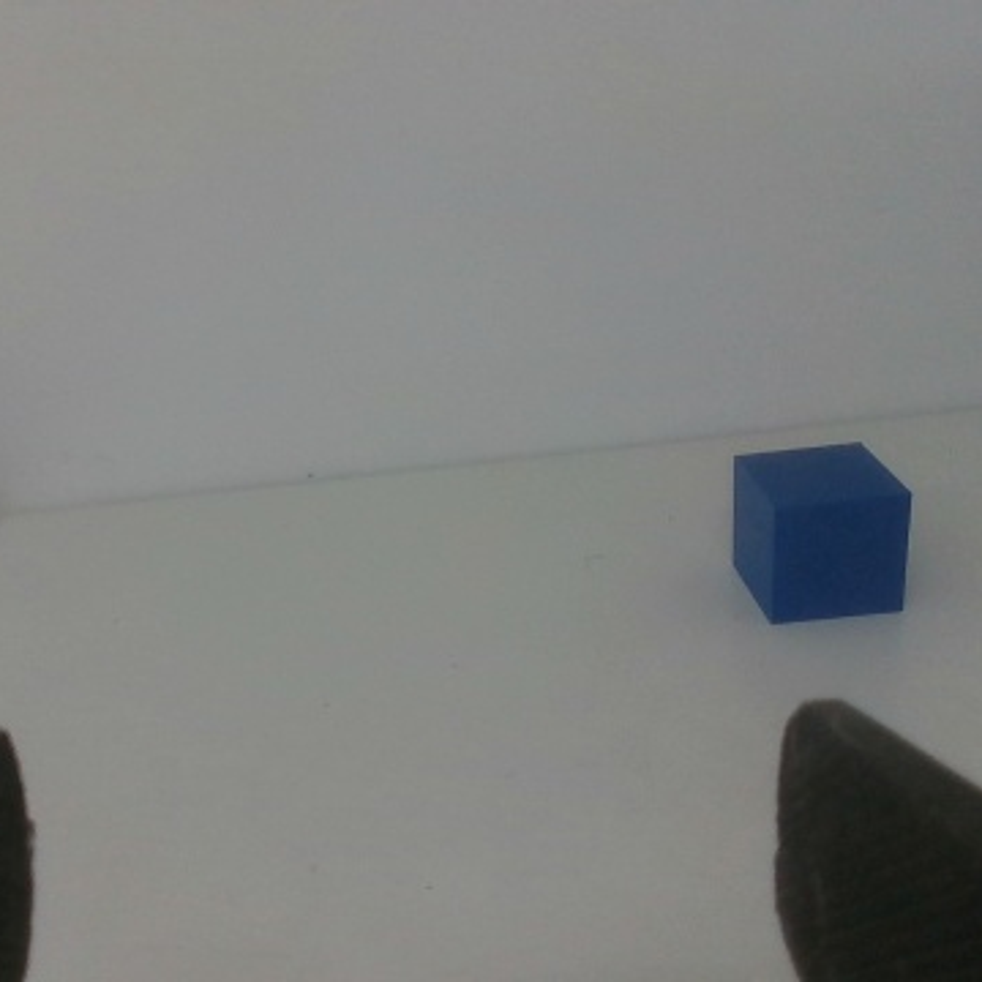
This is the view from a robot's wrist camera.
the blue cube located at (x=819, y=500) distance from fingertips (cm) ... 38
